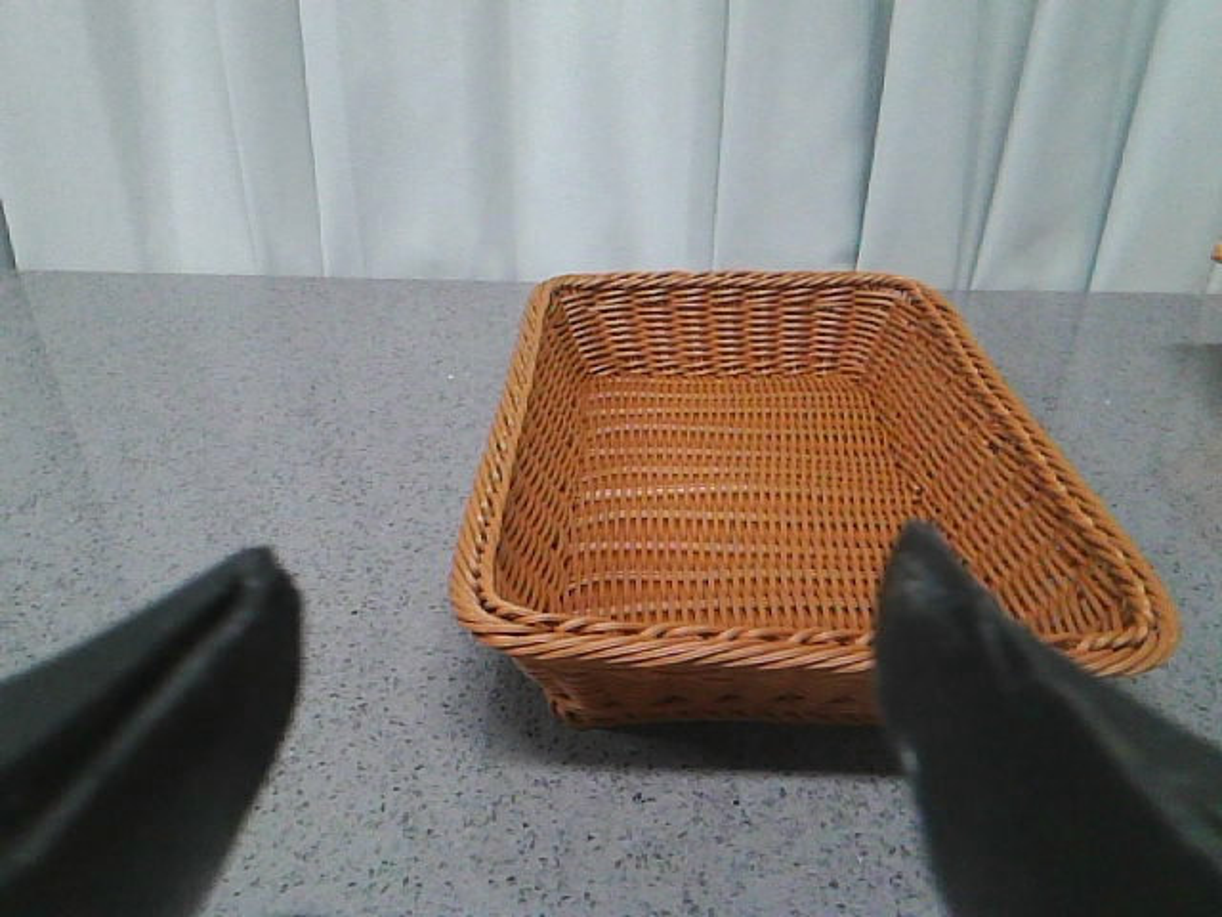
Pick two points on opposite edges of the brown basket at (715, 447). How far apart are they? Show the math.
Actual size ≈ 24.2 cm
Edge pixels: (471, 501), (1091, 492)
Size in the image = √((1091 − 471)² + (501 − 492)²) = 620 px
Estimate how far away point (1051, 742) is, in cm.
7.8
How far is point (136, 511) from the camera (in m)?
0.470
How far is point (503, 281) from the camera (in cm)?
77.3
